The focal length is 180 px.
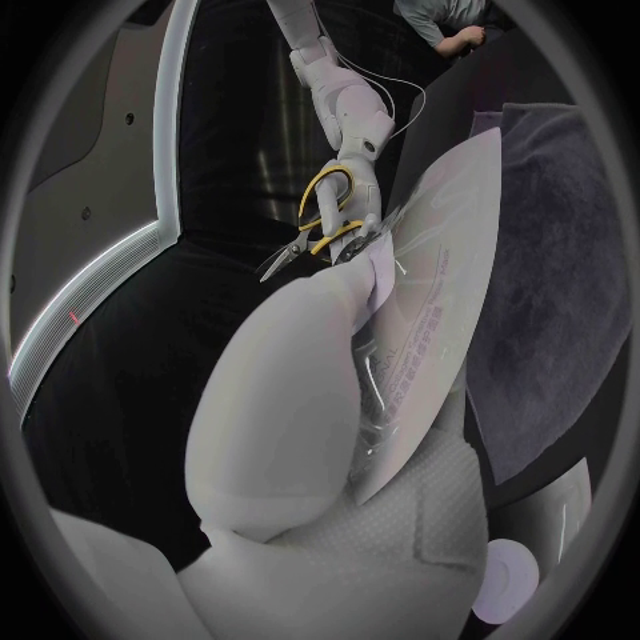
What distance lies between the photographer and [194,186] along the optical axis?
106.5 centimetres
